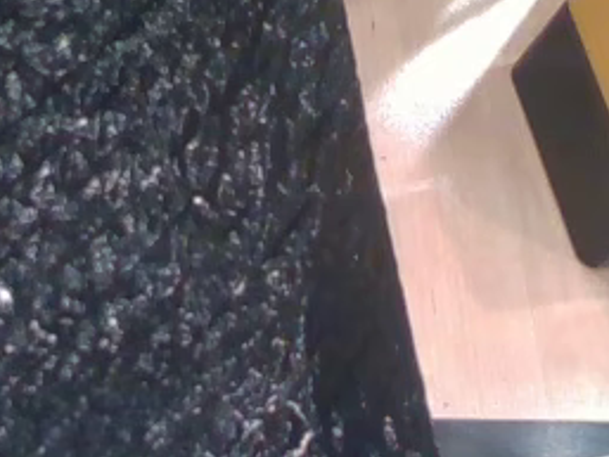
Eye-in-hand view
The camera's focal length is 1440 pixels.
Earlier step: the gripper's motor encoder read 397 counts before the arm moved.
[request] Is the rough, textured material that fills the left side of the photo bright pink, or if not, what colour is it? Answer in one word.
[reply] Black
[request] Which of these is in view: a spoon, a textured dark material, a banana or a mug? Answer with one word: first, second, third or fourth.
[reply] Second
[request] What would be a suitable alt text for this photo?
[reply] A dark, rough-textured material lies beside a pale, shiny wood-like surface.
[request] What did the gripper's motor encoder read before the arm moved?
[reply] It read 397 counts.
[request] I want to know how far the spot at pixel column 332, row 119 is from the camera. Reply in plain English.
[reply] I'd say 300 millimeters.
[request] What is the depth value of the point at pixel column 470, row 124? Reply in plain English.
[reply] 421 millimeters from the camera.
